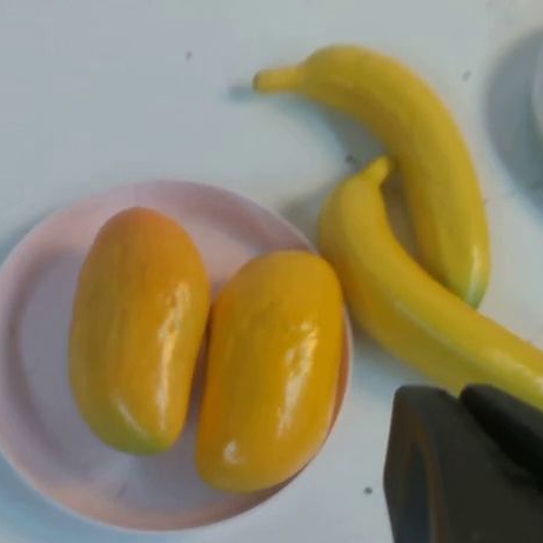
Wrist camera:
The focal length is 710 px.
(1) Figure out the length of the fruit at pixel <141, 304>. (Unit: m)
Solution: 0.113
(2) From this photo, how wide is the fruit at pixel <141, 304>, in m?
Solution: 0.059
(3) Estimate how far from the lens the fruit at pixel <141, 304> is. (Unit: m)
Solution: 0.314
